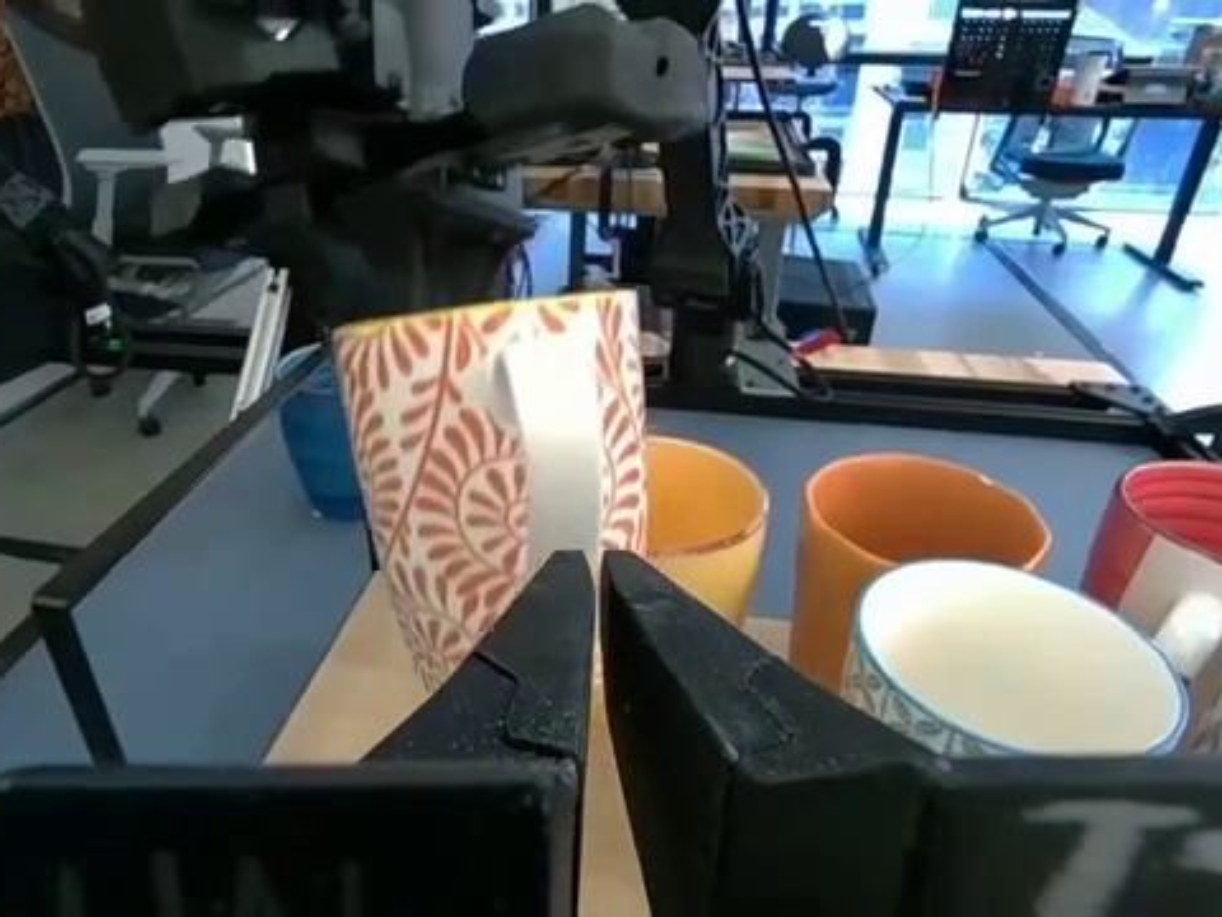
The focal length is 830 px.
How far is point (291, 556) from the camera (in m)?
0.516
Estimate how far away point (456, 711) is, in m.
0.065
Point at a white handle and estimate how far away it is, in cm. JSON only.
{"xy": [548, 403], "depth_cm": 18.6}
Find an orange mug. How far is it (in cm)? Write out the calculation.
Location: (899, 508)
Opposite edges: (795, 599), (991, 481)
Size in pixels = sqrt((991 - 795)^2 + (599 - 481)^2) = 229 px
Physical size ≈ 9.2 cm
Distance = focal length * physical size / size in pixels = 830 * 9.2 / 229 = 33.3 cm
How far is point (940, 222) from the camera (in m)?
4.022
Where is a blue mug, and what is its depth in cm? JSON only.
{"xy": [311, 411], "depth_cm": 49.5}
